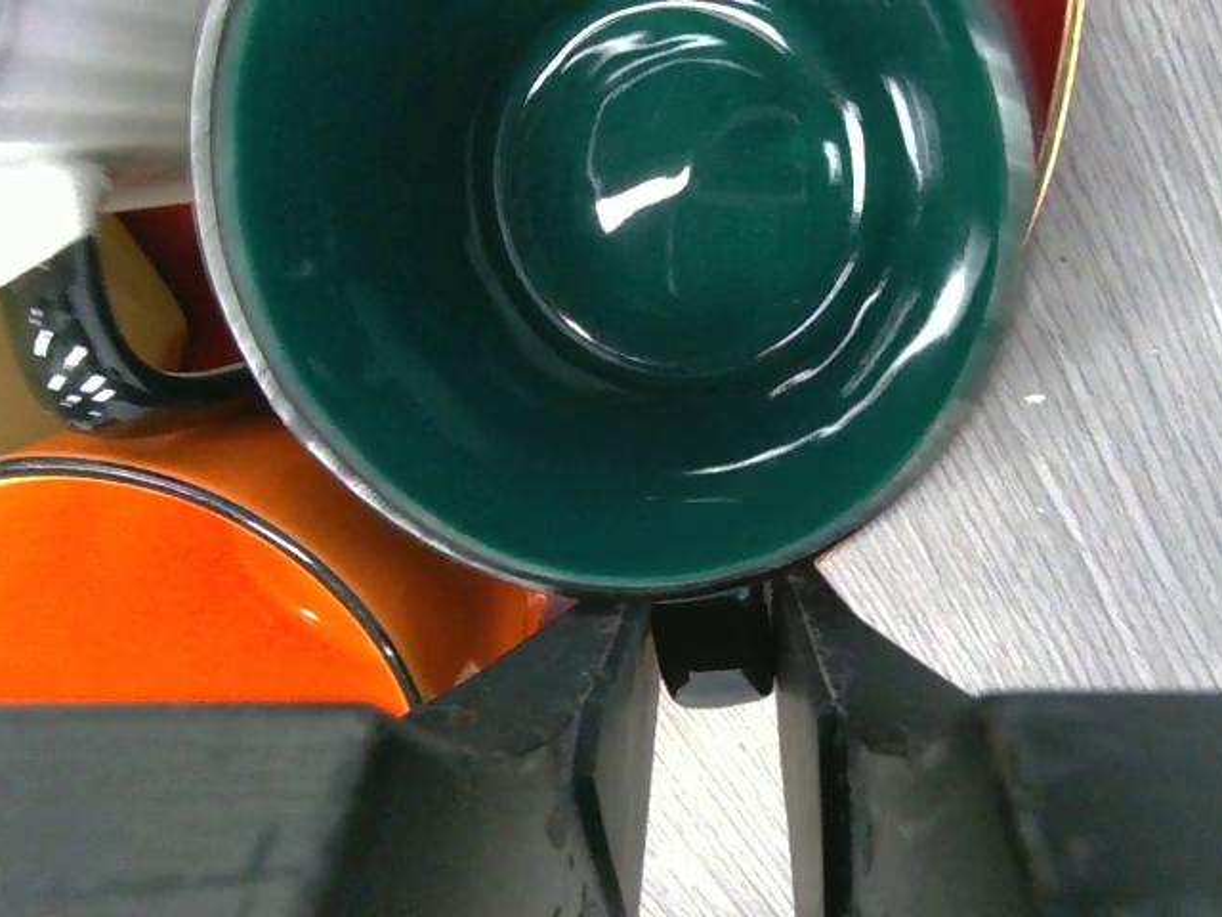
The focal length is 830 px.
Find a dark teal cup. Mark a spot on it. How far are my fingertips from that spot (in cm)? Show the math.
Where the fingertips would meet: at (715, 569), depth ≈ 14.9 cm
Dark teal cup: at (615, 234), depth ≈ 14.0 cm
Ahead = object depth - fingertip depth = 14.0 - 14.9 = -0.9 cm
Right of the fingertips ≈ -1.7 cm
Down from the fingertips ≈ -5.8 cm
Straight-line distance = √(ahead² + right² + down²) = √((-0.9)² + (-1.7)² + (-5.8)²) = 6.1 cm
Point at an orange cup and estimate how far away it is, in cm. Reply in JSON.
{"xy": [167, 568], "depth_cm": 16.8}
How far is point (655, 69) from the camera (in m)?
0.135
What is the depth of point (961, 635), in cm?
20.2
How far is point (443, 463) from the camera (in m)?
0.107
